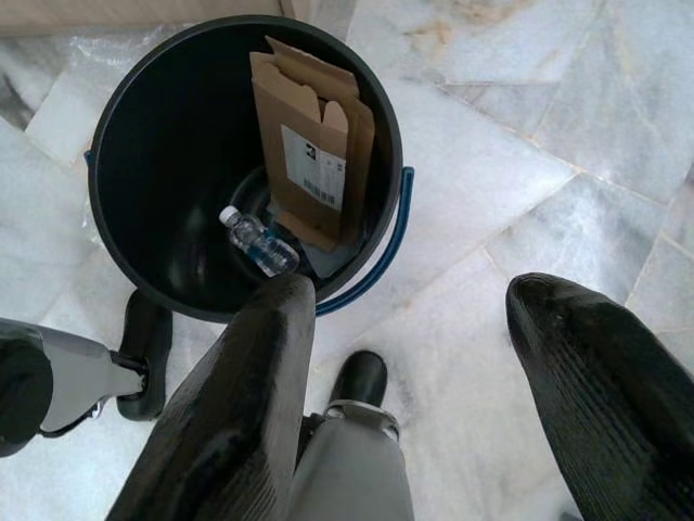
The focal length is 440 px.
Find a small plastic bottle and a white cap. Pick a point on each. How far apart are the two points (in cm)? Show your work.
Small plastic bottle: pixel (273, 255), depth ≈ 64.0 cm
White cap: pixel (230, 211), depth ≈ 64.0 cm
Difference in the image plane ≈ 9.1 cm
Depth difference = 64.0 - 64.0 = 0.0 cm
Distance = √(difference in the image plane² + depth difference²) = √(9.1² + 0.0²) = 9.1 cm
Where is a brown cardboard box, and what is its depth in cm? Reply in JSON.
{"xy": [290, 76], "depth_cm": 44.3}
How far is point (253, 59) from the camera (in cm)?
44.9
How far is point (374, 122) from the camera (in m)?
0.43
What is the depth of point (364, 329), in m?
0.66
